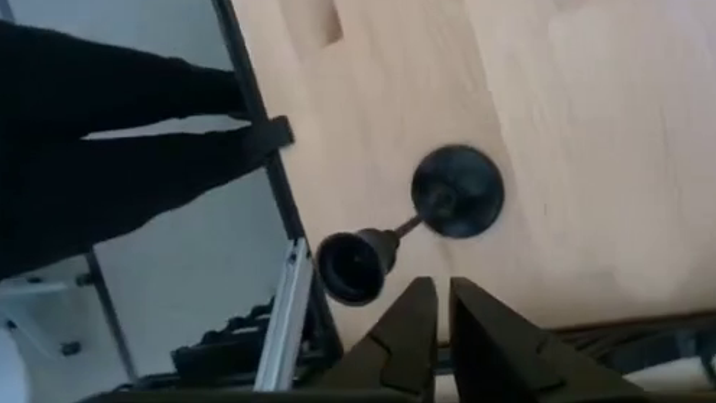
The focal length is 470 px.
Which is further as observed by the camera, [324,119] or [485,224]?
[324,119]

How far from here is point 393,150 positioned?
14.15 inches

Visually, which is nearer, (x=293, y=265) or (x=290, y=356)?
(x=290, y=356)

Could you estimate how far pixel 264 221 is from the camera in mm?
1517

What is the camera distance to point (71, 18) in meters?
1.831

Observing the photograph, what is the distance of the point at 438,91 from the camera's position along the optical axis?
33.4 centimetres

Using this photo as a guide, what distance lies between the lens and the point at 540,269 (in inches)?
12.65

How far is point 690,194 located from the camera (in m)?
0.269

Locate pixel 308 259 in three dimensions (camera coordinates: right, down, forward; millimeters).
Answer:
(-43, 52, 421)

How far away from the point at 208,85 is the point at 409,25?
87.0 cm

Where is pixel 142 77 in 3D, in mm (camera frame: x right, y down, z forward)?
(-417, -240, 945)

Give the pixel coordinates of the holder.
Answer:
(425, 220)

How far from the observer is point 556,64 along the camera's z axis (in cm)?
29.3

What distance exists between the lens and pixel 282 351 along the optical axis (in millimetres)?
373

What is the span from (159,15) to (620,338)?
5.626 feet

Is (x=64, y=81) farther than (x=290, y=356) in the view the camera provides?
Yes

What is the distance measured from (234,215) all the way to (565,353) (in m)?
1.575

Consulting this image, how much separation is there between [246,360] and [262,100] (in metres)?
0.260
